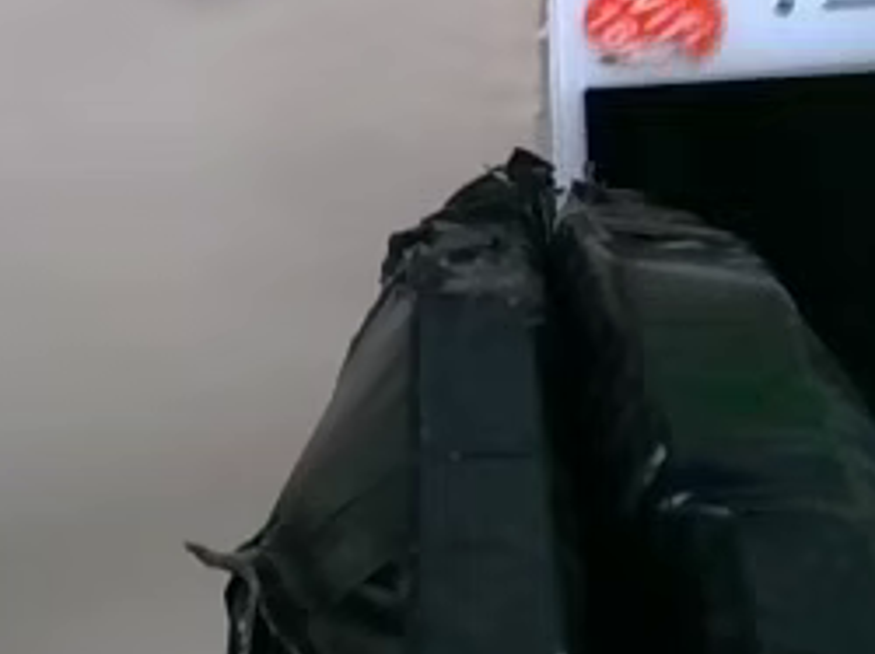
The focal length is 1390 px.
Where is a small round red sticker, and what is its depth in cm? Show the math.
Position in the image: (642, 12)
Endpoints: (585, 17), (721, 10)
Size in the image = √((721 - 585)² + (17 - 10)²) = 136 px
True size ≈ 1.3 cm
Depth = focal length · true size / size in the image = 1390 · 1.3 / 136 = 13.3 cm
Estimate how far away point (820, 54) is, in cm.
12.4
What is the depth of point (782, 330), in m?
0.07
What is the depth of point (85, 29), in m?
0.14
